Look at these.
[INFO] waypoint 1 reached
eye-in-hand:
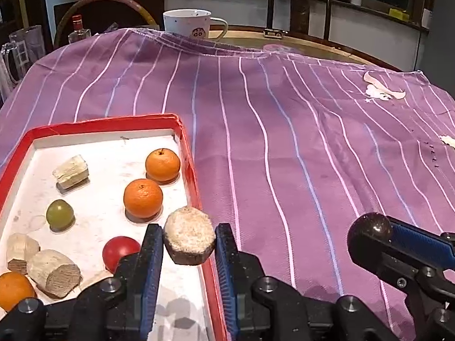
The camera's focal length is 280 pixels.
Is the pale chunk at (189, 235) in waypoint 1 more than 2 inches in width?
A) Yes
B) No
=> B
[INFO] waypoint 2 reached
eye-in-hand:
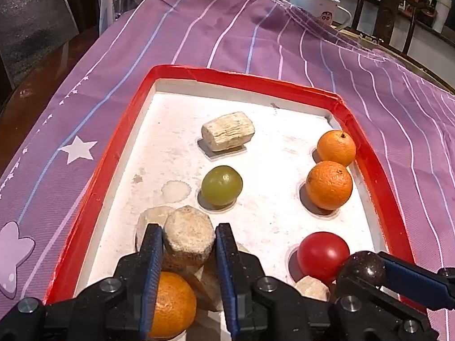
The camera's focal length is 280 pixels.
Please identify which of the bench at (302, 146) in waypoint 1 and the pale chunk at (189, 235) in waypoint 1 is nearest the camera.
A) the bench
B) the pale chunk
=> B
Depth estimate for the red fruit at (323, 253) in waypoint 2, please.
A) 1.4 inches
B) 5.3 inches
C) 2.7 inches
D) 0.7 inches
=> B
